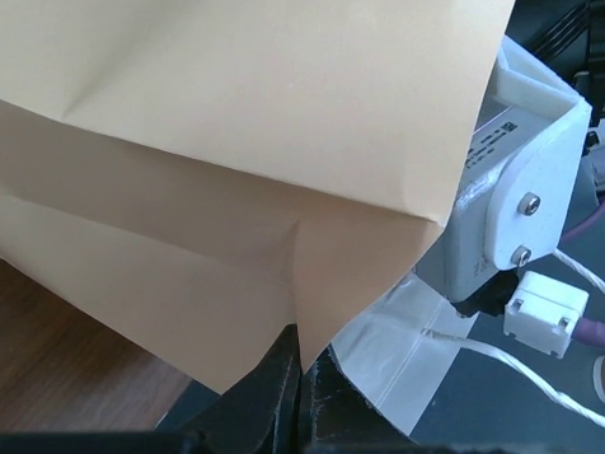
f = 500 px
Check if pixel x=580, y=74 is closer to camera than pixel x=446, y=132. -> Nope.
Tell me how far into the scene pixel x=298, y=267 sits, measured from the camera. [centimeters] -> 11 centimetres.
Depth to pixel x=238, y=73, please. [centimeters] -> 10 centimetres.
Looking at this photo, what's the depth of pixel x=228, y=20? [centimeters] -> 10 centimetres.
